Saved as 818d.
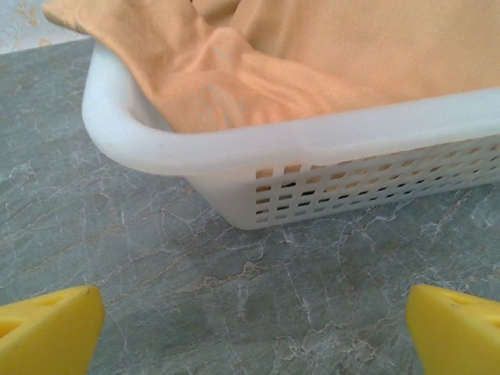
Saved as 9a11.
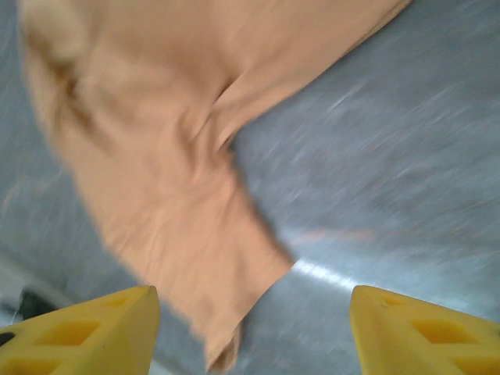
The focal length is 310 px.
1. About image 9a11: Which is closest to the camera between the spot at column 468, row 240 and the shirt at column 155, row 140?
the spot at column 468, row 240
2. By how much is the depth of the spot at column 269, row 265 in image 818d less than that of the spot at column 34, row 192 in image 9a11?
8.4 inches
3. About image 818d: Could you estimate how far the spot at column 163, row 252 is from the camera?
7.0 inches
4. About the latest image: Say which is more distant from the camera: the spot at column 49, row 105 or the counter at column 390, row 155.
the spot at column 49, row 105
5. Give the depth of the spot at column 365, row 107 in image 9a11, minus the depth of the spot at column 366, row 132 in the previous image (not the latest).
4.0 inches
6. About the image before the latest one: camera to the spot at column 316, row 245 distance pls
6.9 inches
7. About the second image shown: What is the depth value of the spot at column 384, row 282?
7.8 inches
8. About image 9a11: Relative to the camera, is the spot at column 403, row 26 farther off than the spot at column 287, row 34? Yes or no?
no
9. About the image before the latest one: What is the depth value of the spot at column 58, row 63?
13.1 inches
